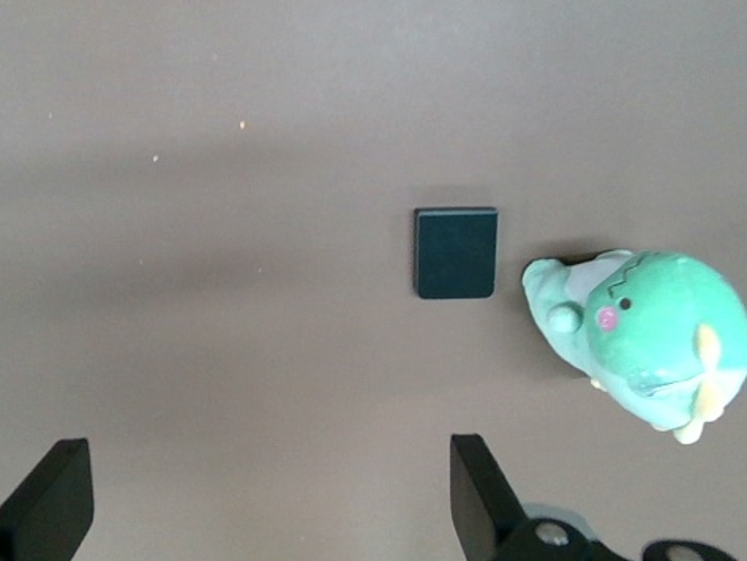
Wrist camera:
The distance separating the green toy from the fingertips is 33cm.
